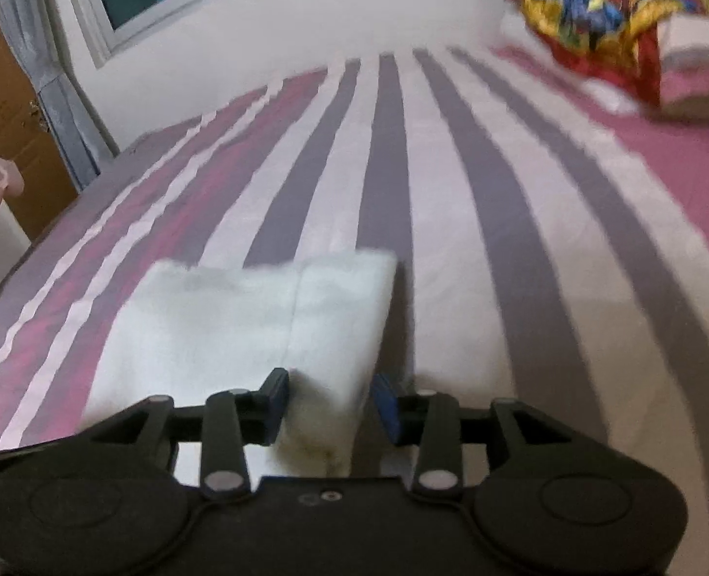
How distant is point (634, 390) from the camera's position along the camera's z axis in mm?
147

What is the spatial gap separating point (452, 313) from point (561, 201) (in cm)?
15.9

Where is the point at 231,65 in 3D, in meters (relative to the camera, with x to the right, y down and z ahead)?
(-0.397, -0.743, 0.993)

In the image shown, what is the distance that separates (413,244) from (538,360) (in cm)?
13.1

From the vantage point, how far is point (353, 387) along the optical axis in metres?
0.161

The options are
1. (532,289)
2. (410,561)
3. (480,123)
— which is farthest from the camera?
(480,123)

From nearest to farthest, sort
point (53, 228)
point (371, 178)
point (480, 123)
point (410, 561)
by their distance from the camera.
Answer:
point (410, 561) → point (371, 178) → point (480, 123) → point (53, 228)

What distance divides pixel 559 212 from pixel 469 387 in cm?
17.8

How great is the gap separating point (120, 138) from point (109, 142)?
0.159 feet

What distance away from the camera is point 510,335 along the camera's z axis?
19.7 centimetres

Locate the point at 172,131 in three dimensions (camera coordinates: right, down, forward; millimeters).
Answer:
(-569, -500, 975)

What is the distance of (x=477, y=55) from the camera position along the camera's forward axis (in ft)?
2.535

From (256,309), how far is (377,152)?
0.286 m

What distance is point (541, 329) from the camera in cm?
19.5

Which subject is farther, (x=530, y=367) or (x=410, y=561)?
(x=530, y=367)

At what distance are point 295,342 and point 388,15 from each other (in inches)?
43.29

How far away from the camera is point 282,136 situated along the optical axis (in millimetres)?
572

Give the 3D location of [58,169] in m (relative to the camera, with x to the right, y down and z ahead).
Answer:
(-1.364, -0.560, 1.205)

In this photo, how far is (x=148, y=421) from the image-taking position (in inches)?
2.81

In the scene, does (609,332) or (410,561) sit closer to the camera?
(410,561)

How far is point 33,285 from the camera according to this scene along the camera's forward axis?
18.43 inches

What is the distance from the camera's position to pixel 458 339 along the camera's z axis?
8.02 inches

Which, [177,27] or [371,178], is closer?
[371,178]
